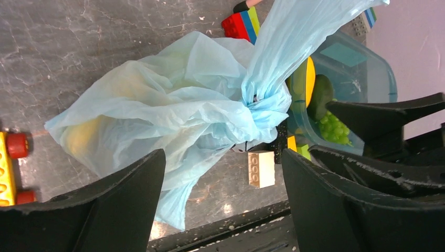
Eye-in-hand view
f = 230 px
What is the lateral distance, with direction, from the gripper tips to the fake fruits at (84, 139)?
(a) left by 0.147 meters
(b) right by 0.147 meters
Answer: (a)
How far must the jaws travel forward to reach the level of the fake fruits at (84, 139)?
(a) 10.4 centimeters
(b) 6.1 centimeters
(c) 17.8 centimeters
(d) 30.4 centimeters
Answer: (b)
